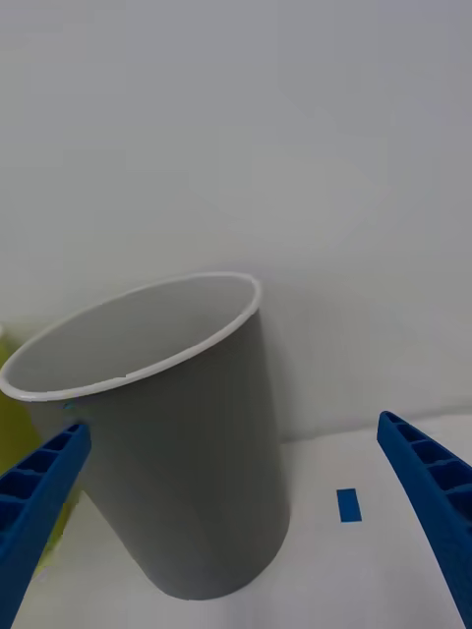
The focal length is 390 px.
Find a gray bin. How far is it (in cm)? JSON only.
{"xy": [187, 452], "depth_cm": 25.2}
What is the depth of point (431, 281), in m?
0.385
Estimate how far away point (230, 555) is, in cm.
30.3
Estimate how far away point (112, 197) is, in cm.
36.8
